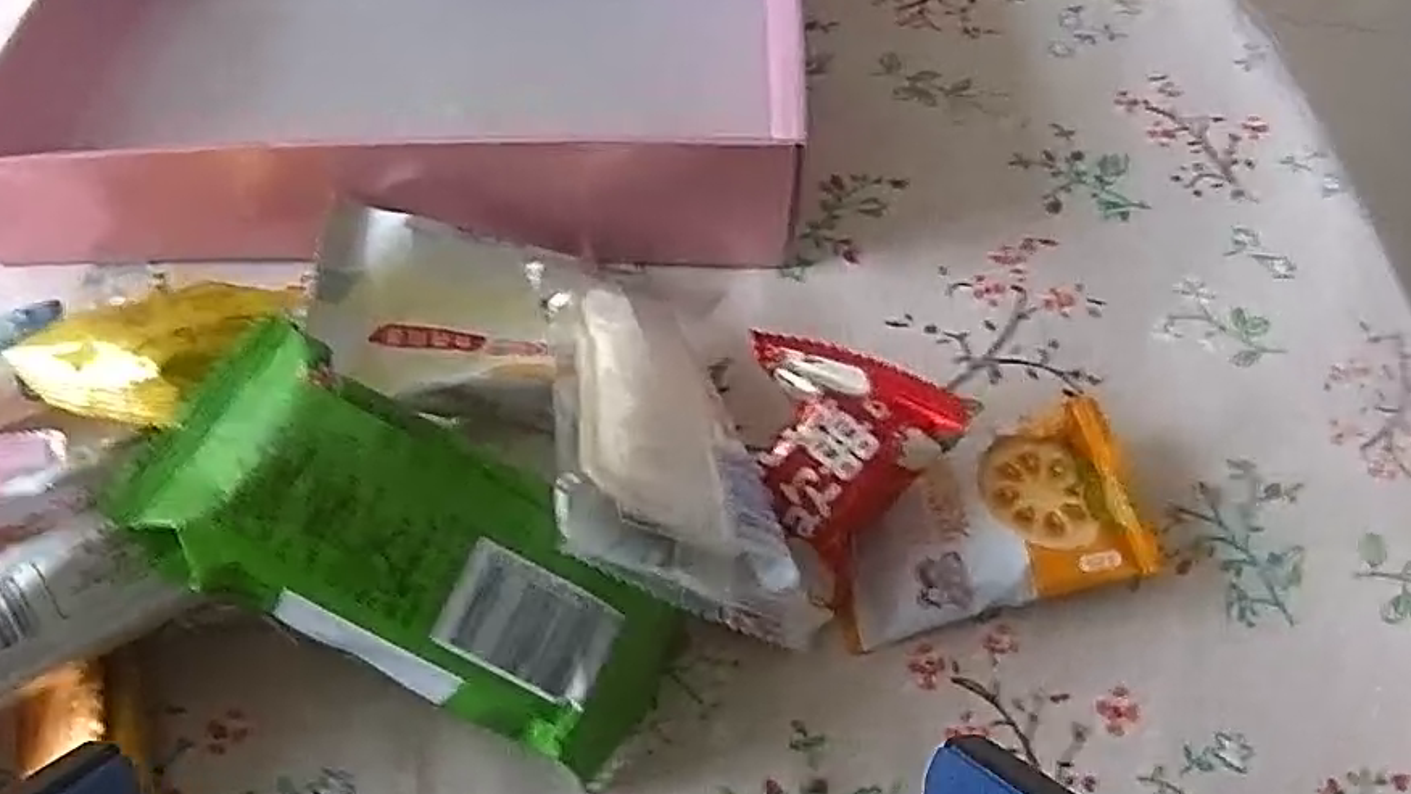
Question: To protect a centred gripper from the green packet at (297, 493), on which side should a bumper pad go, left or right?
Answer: Left.

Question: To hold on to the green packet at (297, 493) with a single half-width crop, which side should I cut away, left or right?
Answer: Right.

